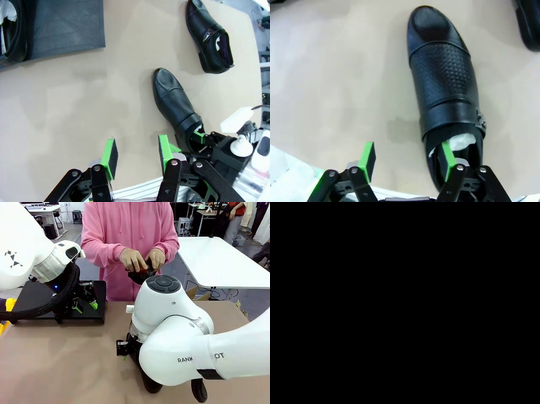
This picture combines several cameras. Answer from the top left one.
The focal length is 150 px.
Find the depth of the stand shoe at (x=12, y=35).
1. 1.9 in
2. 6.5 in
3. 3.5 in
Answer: 2.
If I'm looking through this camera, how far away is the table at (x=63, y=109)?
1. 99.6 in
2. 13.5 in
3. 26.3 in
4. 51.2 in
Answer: 2.
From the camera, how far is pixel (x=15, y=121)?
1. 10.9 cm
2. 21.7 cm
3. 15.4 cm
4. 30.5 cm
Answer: 4.
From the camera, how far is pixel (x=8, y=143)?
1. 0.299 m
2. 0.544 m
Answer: 1.
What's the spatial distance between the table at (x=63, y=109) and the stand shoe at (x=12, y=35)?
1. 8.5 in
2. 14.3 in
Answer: 1.
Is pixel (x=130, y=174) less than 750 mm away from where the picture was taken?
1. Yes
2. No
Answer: 1.
